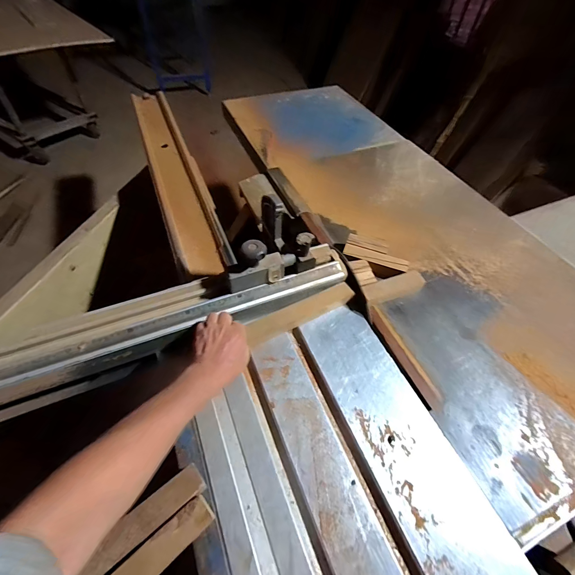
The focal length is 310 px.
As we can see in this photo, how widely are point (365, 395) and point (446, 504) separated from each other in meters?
0.185

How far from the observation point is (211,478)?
1.518ft

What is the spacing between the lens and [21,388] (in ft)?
1.649

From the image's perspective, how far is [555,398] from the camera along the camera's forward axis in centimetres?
55.0

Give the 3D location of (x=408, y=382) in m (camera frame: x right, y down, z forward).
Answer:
(0.221, 0.173, 0.561)

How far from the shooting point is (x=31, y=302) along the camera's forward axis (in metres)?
0.975

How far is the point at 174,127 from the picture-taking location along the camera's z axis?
1.297 m

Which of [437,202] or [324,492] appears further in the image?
[437,202]

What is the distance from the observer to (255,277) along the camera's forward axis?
591 mm

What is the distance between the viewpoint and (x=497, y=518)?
0.443m

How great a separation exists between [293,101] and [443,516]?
1415 mm

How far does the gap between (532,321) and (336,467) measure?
520 mm

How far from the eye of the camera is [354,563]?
410mm

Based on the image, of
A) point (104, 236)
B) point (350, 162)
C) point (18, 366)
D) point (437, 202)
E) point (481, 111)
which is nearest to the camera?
point (18, 366)

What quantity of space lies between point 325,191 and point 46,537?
0.876m

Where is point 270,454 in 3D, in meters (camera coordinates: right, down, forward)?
(-0.028, 0.265, 0.489)

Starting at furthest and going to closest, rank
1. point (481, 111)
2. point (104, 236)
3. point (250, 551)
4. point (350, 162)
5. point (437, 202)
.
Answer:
point (481, 111) → point (104, 236) → point (350, 162) → point (437, 202) → point (250, 551)

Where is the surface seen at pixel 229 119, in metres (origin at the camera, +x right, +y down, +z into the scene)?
(-0.224, -0.647, 1.189)

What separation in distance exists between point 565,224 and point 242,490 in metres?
1.001

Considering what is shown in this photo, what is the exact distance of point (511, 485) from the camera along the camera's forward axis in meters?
0.470

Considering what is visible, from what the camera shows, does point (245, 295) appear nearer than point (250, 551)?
No

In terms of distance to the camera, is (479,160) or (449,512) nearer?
(449,512)

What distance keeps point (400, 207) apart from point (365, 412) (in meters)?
0.582
